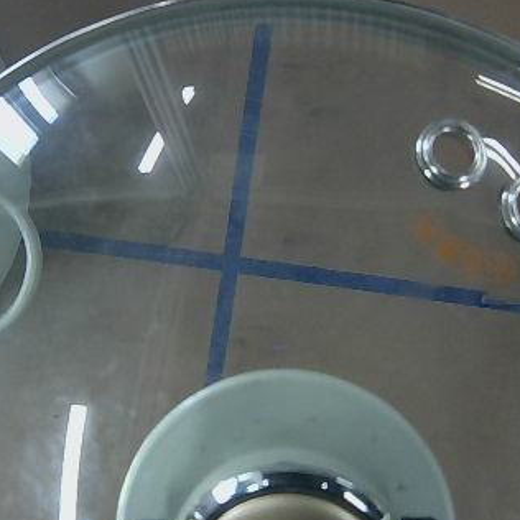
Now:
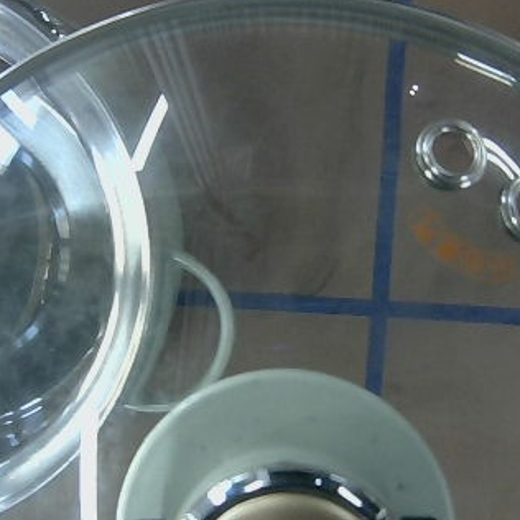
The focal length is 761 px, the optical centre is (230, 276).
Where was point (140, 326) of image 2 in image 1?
out of view
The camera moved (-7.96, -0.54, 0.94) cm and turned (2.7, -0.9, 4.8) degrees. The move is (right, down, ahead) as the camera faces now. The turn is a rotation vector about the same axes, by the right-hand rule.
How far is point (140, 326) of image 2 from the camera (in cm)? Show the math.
Match in image 1: out of view, so can't triangulate
Estimated depth: about 31.0 cm
